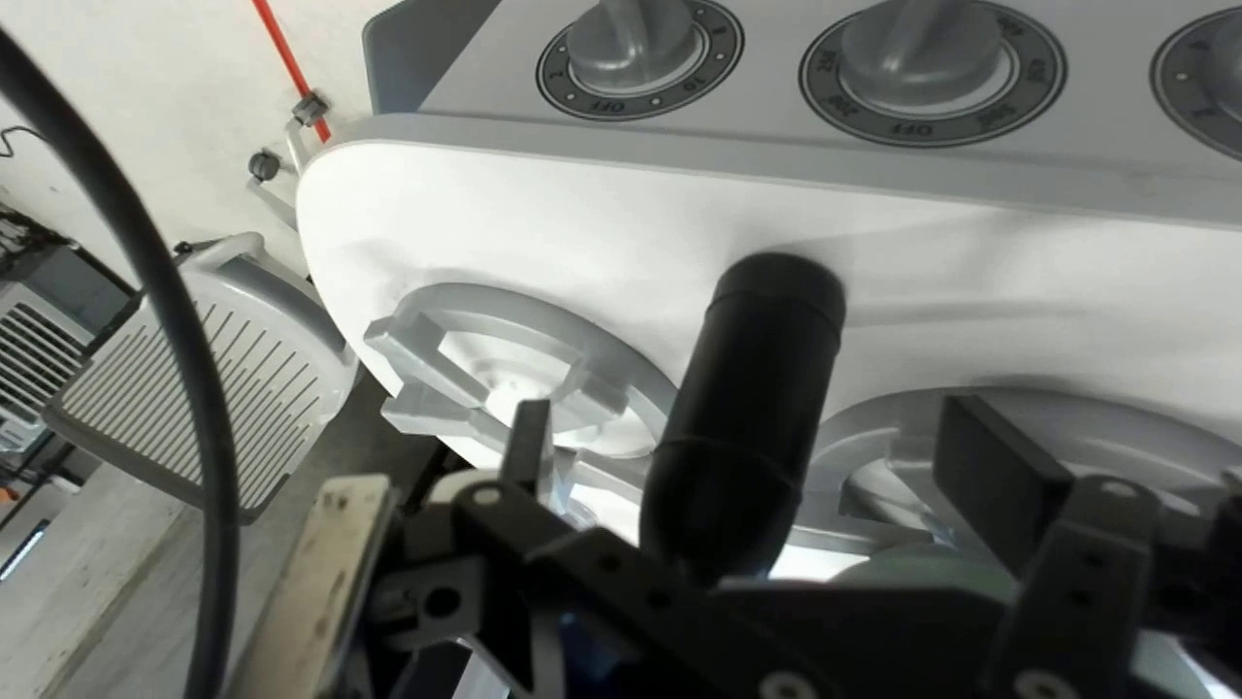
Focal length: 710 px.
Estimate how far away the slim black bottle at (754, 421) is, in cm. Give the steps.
Real size ≈ 3.0 cm
Endpoints: (677, 395), (813, 442)
Size in the image = √((813 - 677)² + (442 - 395)²) = 144 px
Depth = focal length × real size / size in the image = 710 × 3.0 / 144 = 14.8 cm
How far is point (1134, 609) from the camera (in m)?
0.083
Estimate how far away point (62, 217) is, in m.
3.017
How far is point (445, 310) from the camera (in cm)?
22.9
